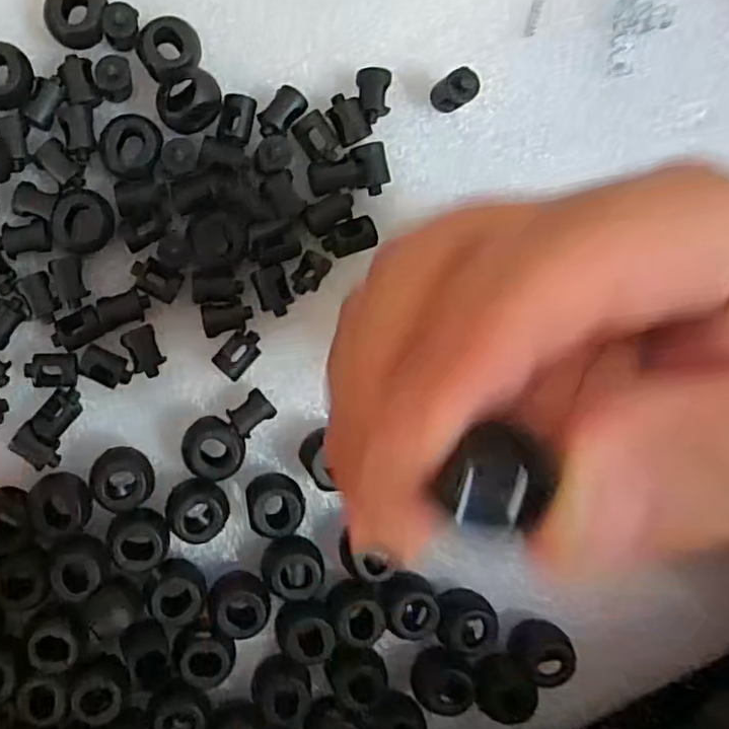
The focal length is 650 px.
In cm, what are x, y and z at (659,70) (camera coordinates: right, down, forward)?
(8.4, -9.1, 21.7)

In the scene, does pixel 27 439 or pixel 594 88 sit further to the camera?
pixel 594 88

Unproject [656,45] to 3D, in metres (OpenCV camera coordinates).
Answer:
(0.082, -0.098, 0.214)

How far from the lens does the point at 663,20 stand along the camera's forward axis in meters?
0.211

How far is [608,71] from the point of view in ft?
0.696

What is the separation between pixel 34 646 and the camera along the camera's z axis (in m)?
0.168

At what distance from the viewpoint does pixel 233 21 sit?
176 millimetres

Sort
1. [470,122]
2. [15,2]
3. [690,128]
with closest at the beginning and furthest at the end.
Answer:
1. [15,2]
2. [470,122]
3. [690,128]

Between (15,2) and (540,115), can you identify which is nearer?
(15,2)

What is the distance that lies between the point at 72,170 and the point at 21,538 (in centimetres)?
10.3

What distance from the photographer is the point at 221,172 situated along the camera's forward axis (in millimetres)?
173

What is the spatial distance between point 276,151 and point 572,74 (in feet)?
0.313

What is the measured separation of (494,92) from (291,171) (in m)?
0.067

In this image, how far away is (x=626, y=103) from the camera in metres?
0.217

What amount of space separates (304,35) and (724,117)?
0.433ft

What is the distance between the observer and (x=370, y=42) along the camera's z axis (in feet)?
0.624

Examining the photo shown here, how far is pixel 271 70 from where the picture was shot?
182mm

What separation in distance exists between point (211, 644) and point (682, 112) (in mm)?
213

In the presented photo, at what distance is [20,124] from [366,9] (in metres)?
0.107

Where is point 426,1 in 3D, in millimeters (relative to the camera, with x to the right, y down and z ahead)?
(16, -110, 194)

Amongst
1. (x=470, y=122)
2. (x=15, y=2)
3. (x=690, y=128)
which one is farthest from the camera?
(x=690, y=128)

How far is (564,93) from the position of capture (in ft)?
0.689
